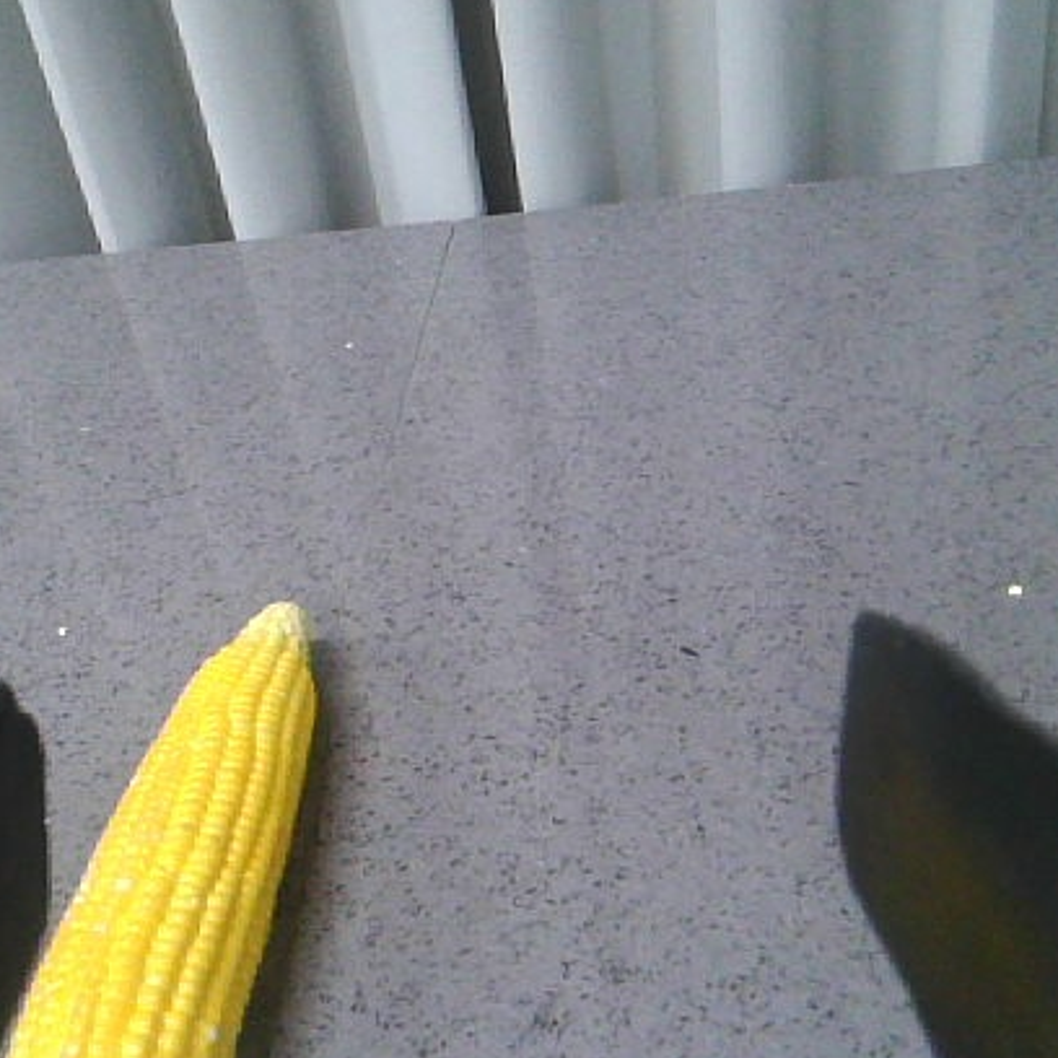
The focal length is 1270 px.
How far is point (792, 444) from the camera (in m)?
0.502
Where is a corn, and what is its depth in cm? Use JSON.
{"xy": [141, 981], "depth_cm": 29.6}
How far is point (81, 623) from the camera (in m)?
0.483
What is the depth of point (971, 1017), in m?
0.094
